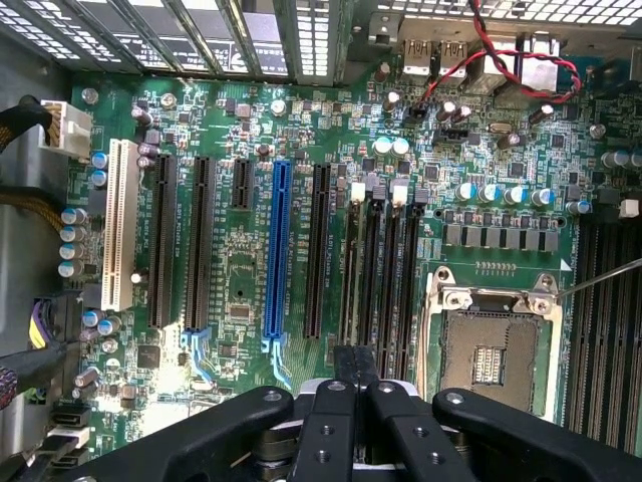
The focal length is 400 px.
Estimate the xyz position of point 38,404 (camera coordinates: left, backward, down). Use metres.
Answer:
(0.132, -0.183, 0.074)

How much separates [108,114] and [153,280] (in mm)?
90

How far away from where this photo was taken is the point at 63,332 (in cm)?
19.2

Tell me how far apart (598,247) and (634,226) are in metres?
0.02

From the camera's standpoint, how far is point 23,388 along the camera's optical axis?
14.1 cm

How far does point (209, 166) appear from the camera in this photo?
197 millimetres

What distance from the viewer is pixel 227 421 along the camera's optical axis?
0.298ft

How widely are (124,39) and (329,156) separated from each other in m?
0.11

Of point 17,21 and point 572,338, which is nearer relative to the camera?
point 17,21

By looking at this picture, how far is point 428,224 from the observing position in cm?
20.8

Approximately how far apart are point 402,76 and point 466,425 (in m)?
0.16

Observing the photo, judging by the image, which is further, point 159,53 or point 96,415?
point 96,415

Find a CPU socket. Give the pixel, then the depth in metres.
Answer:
(493, 346), 0.209 metres

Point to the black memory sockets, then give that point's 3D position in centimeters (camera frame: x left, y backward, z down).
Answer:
(388, 267), at (-3.6, -20.5, 1.1)

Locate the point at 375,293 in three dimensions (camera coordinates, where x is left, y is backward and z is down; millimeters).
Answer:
(-29, -206, 25)

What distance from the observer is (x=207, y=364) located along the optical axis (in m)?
0.21

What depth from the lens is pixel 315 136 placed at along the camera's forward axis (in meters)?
0.21

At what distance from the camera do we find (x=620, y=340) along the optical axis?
208mm
